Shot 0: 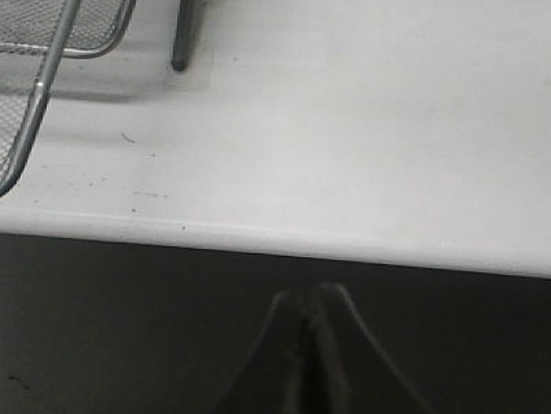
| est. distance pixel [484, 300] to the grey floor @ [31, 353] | 727 millimetres |
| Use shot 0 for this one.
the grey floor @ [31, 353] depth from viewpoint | 1148 millimetres |
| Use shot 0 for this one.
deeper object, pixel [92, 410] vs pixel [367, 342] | Pixel [92, 410] |
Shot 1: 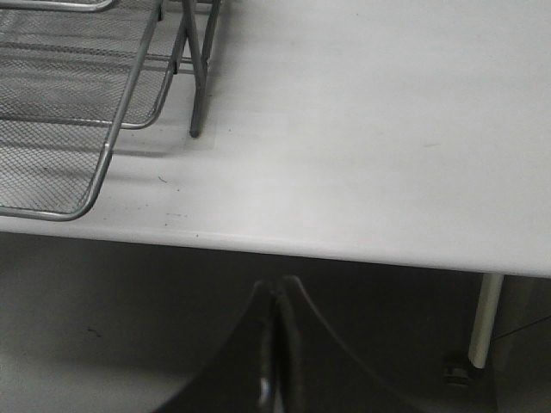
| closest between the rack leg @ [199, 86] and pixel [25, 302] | The rack leg @ [199, 86] |
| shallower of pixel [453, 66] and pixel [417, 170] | Pixel [417, 170] |
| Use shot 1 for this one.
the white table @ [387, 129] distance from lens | 448 millimetres |
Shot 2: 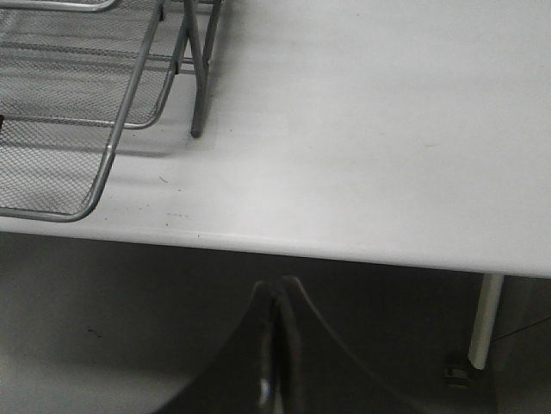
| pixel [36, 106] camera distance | 456 millimetres |
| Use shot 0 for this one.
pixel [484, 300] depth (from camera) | 1028 millimetres |
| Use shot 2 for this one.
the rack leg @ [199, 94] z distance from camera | 458 millimetres |
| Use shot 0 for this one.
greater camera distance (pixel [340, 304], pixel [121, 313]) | Pixel [121, 313] |
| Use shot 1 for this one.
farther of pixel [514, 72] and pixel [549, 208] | Pixel [514, 72] |
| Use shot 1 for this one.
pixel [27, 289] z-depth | 1144 millimetres |
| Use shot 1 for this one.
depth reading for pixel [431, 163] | 428 millimetres |
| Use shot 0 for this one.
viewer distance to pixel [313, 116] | 426 millimetres |
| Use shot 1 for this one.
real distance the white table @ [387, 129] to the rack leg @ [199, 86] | 205 millimetres |
